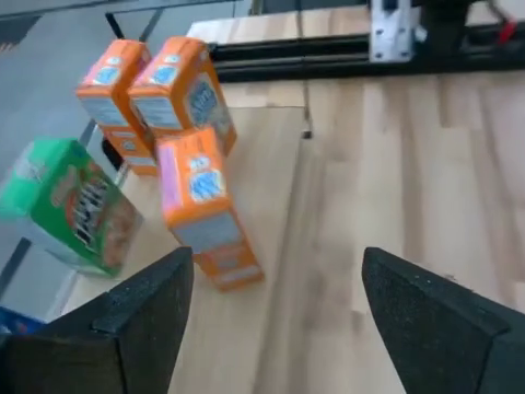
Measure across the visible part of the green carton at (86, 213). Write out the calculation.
True size ≈ 12.5 cm
Edges: (15, 162), (129, 245)
Size in the image = sqrt((129 - 15)^2 + (245 - 162)^2) = 141 px
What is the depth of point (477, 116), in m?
0.408
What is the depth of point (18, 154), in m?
2.022
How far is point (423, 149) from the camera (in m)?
0.399
